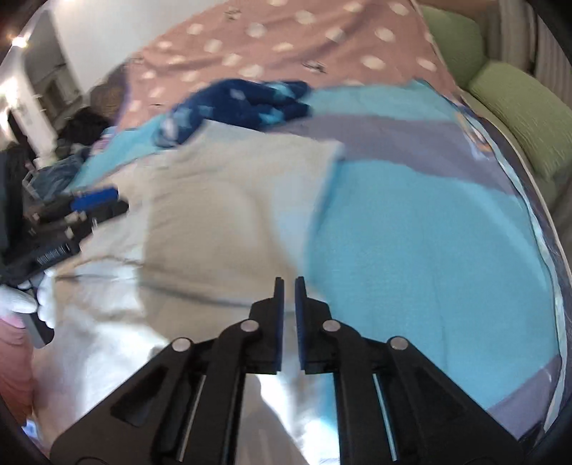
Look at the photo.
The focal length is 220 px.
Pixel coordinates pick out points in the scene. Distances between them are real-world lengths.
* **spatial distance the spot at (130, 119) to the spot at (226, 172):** 0.980 m
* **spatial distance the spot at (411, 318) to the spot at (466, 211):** 0.142 m
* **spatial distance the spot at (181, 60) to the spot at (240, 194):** 0.970 m
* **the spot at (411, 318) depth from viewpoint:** 0.122 m
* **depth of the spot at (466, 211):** 0.175 m
